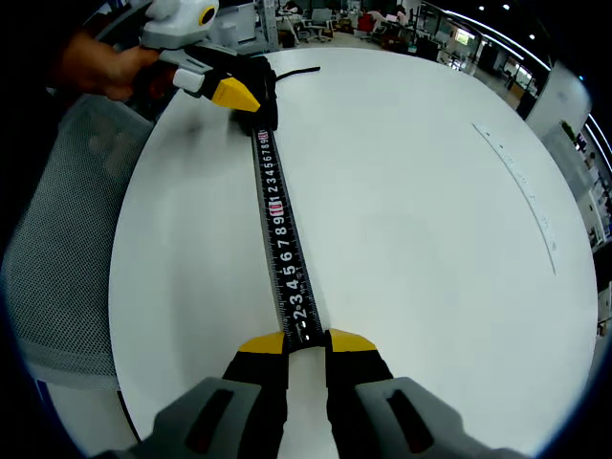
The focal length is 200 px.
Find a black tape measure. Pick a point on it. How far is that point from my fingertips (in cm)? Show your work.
Where the fingertips would meet: at (315, 328), depth ≈ 12.5 cm
Black tape measure: at (294, 298), depth ≈ 11.7 cm
Ahead = object depth − fingertip depth = 11.7 − 12.5 = -0.8 cm
Right of the fingertips ≈ -1.3 cm
Down from the fingertips ≈ -2.4 cm
Straight-line distance = √(ahead² + right² + down²) = √((-0.8)² + (-1.3)² + (-2.4)²) = 2.8 cm
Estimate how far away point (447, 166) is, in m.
0.185
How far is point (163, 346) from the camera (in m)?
0.117
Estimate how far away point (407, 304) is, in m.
0.130
